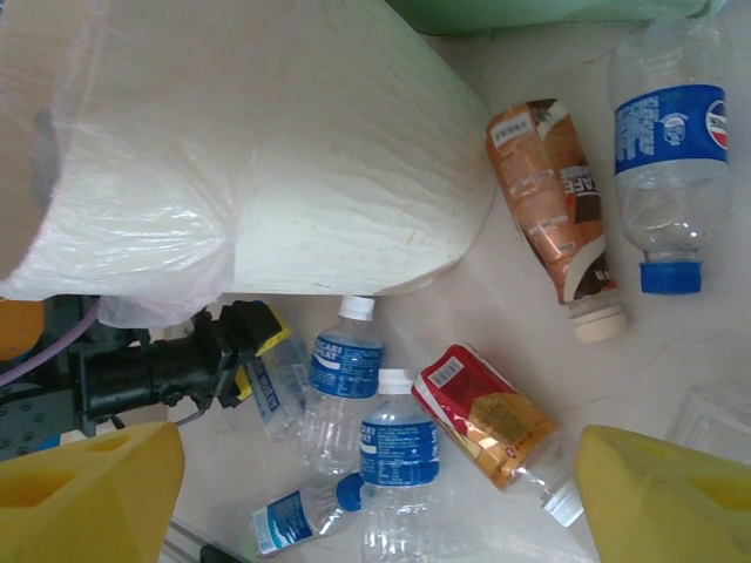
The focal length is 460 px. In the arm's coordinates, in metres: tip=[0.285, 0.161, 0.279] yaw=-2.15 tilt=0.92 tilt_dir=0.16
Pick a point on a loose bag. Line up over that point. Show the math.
Loose bag: at (129, 235)
Going straight down, the gripper lands at: (656, 387)
Offset right in the image ≈ -0.132 m
Offset up in the image ≈ 0.067 m
Image right, in the arm's axes = (cos(yaw), sin(yaw)) = (cos(-2.15), sin(-2.15)) = (-0.547, -0.837)
Image up, in the arm's axes = (-sin(yaw), cos(yaw)) = (0.837, -0.547)
Move = offset right × image right + offset up × image up = -0.132 × (-0.547, -0.837) + 0.067 × (0.837, -0.547) = (0.128, 0.074) m
New position = tip + move = (0.285, 0.161) + (0.128, 0.074) = (0.413, 0.235) m
Length of the move = √(0.128² + 0.074²) = 0.148 m
Lined up already (within 0.02 m)? 0.148 ≥ 0.02, so no
